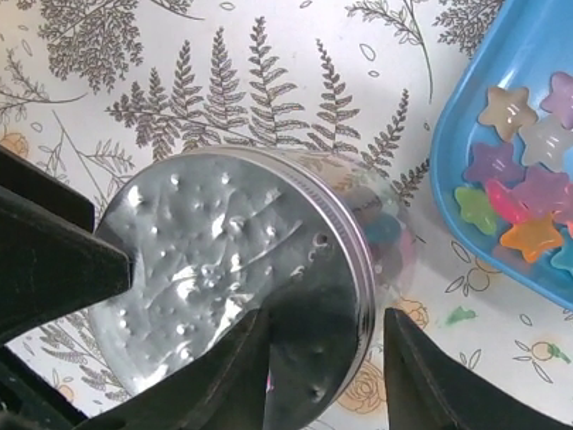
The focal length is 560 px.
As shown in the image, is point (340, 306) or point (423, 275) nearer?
point (340, 306)

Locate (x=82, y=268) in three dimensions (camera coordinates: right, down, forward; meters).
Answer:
(-0.053, 0.014, 0.148)

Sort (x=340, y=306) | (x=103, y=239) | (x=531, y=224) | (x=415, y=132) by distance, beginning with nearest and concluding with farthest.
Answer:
(x=340, y=306) → (x=103, y=239) → (x=531, y=224) → (x=415, y=132)

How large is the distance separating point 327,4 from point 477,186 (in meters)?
0.098

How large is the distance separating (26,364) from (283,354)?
0.769 feet

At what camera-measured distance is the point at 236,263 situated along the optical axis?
0.149 metres

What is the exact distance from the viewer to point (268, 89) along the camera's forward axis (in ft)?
0.819

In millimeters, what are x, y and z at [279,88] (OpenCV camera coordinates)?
(-3, -55, 248)

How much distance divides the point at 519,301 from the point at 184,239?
14.2 centimetres

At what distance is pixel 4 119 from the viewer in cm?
30.4

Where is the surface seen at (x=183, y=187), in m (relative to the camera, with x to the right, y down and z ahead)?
(-0.027, -0.007, 0.151)

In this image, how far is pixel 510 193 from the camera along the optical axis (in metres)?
0.203

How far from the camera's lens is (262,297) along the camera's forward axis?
0.485 feet

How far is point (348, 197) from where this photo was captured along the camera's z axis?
17.9 centimetres

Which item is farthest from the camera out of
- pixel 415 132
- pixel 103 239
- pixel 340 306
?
pixel 415 132

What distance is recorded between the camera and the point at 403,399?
104mm

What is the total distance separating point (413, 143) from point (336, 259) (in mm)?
106

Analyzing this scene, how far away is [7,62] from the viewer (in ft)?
0.983

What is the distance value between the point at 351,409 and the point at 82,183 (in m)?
0.174

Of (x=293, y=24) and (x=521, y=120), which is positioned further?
(x=293, y=24)

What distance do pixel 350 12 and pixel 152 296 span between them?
14.5cm

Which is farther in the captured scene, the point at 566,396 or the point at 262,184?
the point at 566,396

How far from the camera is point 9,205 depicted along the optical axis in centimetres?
13.0
